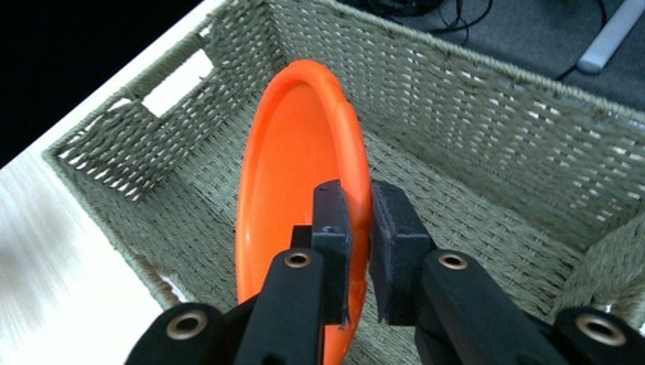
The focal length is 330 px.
(1) Using depth, how far is the point at (510, 79) from the point at (37, 111)? Use a full sentence.
Solution: The 3D distance between the point at (510, 79) and the point at (37, 111) comes to 749mm.
(2) Between the point at (374, 52) and the point at (306, 98), what's the distance? Use a full sentence.
Solution: Measured point to point, the point at (374, 52) and the point at (306, 98) are 147mm apart.
(3) If I'm looking through this camera, how far away is the point at (374, 52)? Use a full sentence.
Solution: Along the camera's viewing axis, the point at (374, 52) is 298mm out.
(4) i need the depth for the point at (79, 213)
Use a full sentence.
Solution: From the look of it, the point at (79, 213) is 395mm from the camera.
(5) Is the camera more than 600mm away from the point at (31, 227)? Write 1 for yes and 0 for no.
Solution: 0
(6) Depth of the point at (37, 111) from the viewer? Tell me briefly.
Solution: The point at (37, 111) lies at roughly 597mm from the camera.
(7) Of the point at (510, 79) and the point at (306, 98), which has the smaller depth? Use a full sentence.
Solution: For the point at (510, 79) versus the point at (306, 98), closer to the camera is the point at (306, 98).
(8) how far between the point at (624, 140) and the point at (79, 213)
Use a full sentence.
Solution: Going straight from the point at (624, 140) to the point at (79, 213) covers 521mm.
